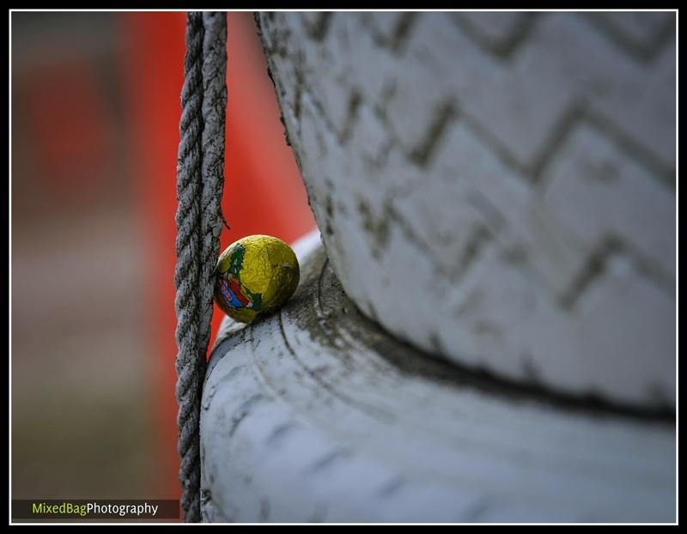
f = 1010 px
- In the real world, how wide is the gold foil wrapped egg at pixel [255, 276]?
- Around 3.0cm
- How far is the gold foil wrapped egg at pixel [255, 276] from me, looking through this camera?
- Around 37.1cm
